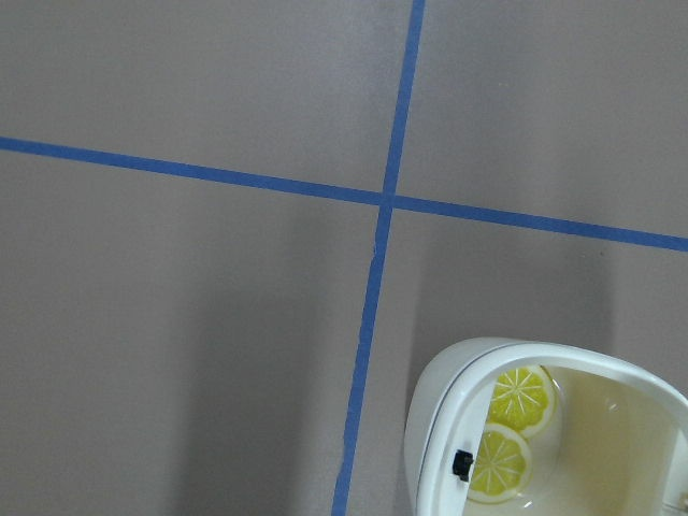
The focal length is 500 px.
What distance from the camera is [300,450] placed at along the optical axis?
367 millimetres

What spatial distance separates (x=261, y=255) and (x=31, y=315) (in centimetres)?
18.3

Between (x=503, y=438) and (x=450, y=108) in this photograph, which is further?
(x=450, y=108)

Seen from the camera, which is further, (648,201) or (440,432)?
(648,201)

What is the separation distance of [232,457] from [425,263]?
203mm

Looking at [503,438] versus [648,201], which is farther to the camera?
[648,201]

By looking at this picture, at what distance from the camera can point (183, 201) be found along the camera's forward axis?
38.7 cm

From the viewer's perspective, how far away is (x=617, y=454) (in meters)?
0.302

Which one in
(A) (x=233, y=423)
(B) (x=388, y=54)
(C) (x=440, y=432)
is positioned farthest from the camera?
(B) (x=388, y=54)

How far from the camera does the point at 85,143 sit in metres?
0.394

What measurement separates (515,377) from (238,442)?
0.208 m

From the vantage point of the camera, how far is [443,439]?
0.230 meters

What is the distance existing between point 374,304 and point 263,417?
11.8 cm

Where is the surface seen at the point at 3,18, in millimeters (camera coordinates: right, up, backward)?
(-281, 196, -406)

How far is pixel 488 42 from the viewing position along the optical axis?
1.291 ft

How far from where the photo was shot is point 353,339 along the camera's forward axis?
1.225 ft

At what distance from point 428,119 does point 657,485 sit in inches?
10.94

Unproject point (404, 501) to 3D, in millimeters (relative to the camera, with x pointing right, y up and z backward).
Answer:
(43, -178, -361)

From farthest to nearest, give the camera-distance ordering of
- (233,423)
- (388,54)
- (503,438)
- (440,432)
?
(388,54)
(233,423)
(503,438)
(440,432)

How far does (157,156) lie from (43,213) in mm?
100

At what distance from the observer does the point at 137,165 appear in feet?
1.282

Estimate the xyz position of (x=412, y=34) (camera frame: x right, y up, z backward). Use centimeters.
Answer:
(5.3, 17.6, -39.5)

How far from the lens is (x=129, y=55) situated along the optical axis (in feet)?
1.311
